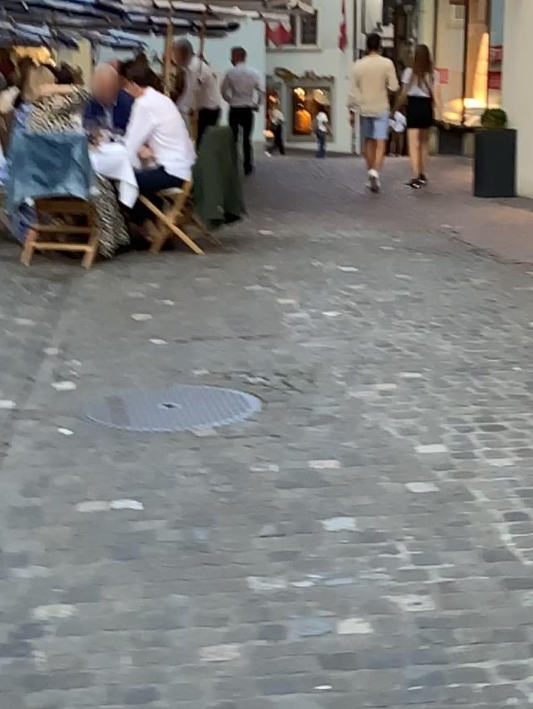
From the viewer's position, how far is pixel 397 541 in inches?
146

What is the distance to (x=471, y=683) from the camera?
286 centimetres

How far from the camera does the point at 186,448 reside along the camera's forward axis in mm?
4591

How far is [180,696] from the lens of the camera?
9.36 feet
